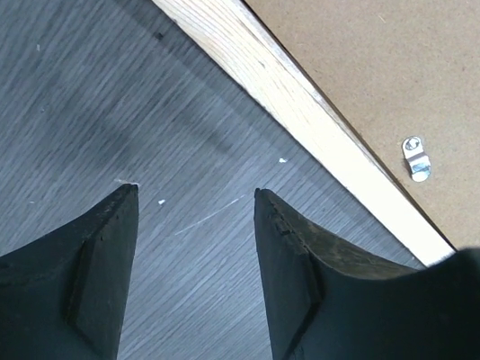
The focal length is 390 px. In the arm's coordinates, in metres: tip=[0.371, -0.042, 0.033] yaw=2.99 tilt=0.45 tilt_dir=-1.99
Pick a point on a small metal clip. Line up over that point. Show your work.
Small metal clip: pixel (416, 157)
Going straight down, the gripper lands at: (189, 170)
Error right in the picture ≈ 0.097 m
Error up in the picture ≈ 0.005 m
Picture right, in the arm's axes = (cos(yaw), sin(yaw)) = (cos(2.99), sin(2.99)) = (-0.989, 0.151)
Picture up, in the arm's axes = (-sin(yaw), cos(yaw)) = (-0.151, -0.989)
Move = error right · picture right + error up · picture up = 0.097 · (-0.989, 0.151) + 0.005 · (-0.151, -0.989) = (-0.097, 0.010) m
Goal = tip + move = (0.371, -0.042) + (-0.097, 0.010) = (0.274, -0.032) m
Length of the move = √((-0.097)² + 0.010²) = 0.098 m
Lined up before the move (within 0.02 m)? 0.098 ≥ 0.02, so no
